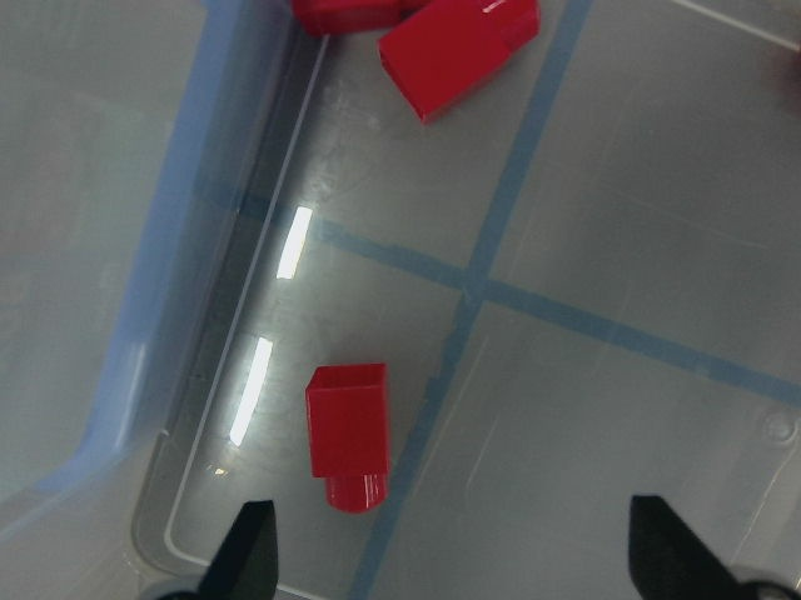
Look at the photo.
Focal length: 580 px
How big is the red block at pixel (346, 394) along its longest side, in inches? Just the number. 2.3
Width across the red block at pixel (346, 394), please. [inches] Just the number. 1.2
